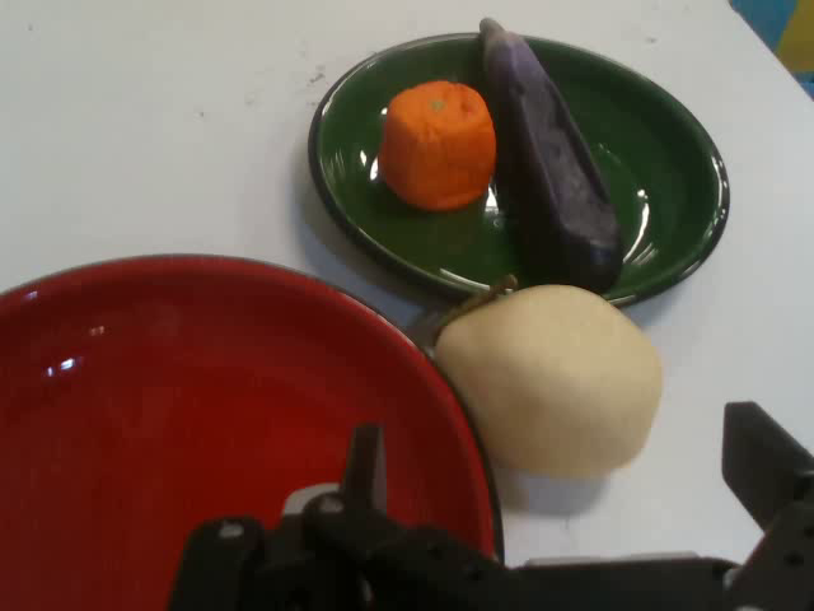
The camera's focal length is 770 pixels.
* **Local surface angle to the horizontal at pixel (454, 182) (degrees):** 82
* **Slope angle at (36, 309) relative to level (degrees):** 71
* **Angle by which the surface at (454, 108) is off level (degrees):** 2
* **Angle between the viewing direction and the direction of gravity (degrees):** 40
